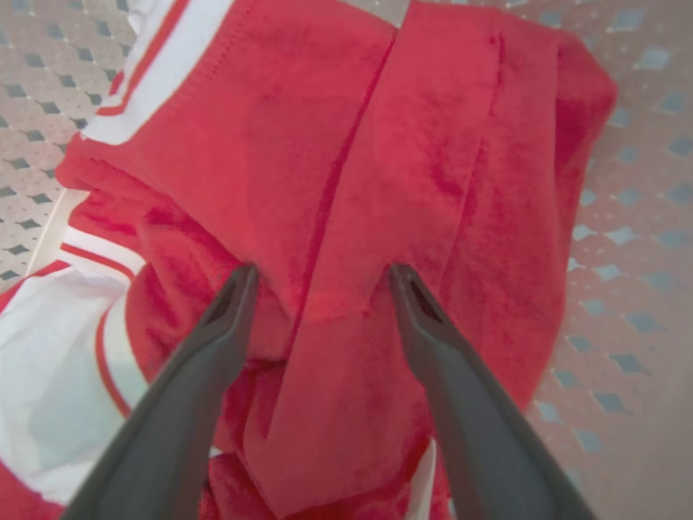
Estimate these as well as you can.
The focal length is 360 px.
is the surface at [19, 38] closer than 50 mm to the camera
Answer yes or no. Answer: no
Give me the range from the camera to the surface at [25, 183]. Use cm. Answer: It's 14.7 cm away.
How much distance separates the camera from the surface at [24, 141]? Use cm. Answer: The surface at [24, 141] sits about 13.7 cm away.
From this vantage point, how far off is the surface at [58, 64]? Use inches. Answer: It's roughly 5.1 in from the lens.
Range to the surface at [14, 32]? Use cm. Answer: Depth: 10.9 cm.
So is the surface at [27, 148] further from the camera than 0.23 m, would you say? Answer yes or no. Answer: no
